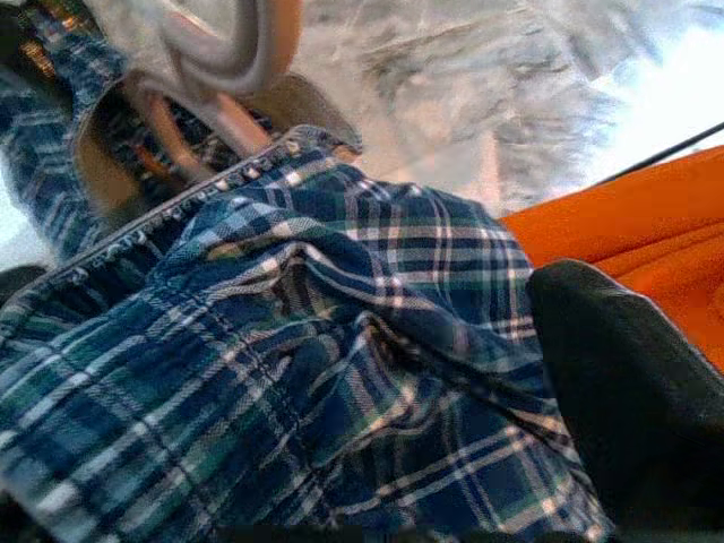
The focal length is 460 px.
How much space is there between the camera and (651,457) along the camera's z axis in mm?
65

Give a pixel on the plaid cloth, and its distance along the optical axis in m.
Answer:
(317, 338), 0.110 m

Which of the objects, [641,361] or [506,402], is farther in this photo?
[506,402]

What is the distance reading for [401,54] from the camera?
111.9 cm

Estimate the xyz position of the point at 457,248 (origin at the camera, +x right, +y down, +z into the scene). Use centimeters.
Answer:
(3.2, -0.6, 15.4)

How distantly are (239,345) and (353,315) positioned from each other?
0.03 meters

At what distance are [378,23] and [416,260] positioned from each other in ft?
3.74

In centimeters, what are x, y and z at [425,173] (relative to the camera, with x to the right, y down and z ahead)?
(14.4, -20.8, 103.5)

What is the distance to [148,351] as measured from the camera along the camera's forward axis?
9.2cm

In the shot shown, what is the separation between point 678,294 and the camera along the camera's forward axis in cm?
46.1

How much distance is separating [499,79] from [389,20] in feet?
1.06

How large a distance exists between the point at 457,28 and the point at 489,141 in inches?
13.41

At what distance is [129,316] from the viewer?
0.10m

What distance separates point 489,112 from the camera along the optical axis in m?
1.16

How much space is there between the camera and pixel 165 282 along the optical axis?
104mm

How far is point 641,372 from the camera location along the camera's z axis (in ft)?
0.22

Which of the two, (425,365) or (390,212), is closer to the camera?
(425,365)
